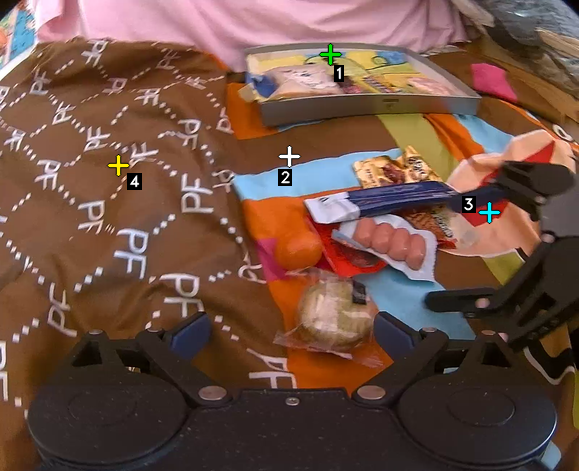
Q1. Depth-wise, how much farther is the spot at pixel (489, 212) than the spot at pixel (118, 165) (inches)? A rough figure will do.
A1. 2 inches.

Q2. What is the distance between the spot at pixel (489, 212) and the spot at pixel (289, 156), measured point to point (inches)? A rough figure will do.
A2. 10 inches.

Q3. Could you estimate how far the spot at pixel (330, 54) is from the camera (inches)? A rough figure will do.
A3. 17 inches.

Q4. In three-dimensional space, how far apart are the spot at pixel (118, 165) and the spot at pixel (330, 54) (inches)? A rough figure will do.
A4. 18 inches.

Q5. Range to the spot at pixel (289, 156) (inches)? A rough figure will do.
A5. 11 inches.

